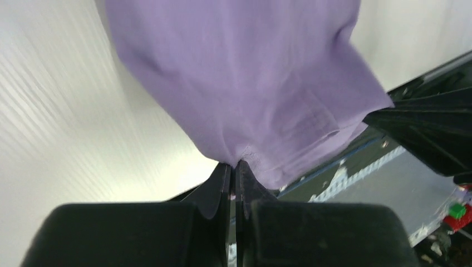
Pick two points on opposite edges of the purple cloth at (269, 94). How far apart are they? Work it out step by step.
Physical size ≈ 18.5 cm
Edge pixels: (151, 94), (387, 94)
Size in the image = 387 − 151 = 236 px
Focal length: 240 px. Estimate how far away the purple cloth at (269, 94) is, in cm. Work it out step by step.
Depth = focal length × physical size ÷ size in the image = 240 × 18.5 ÷ 236 = 18.8 cm
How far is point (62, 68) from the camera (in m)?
0.146
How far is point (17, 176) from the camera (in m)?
0.162
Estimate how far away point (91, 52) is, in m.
0.149
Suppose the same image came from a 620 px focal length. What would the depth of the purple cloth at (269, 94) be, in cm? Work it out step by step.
Depth = focal length × physical size ÷ size in the image = 620 × 18.5 ÷ 236 = 48.6 cm
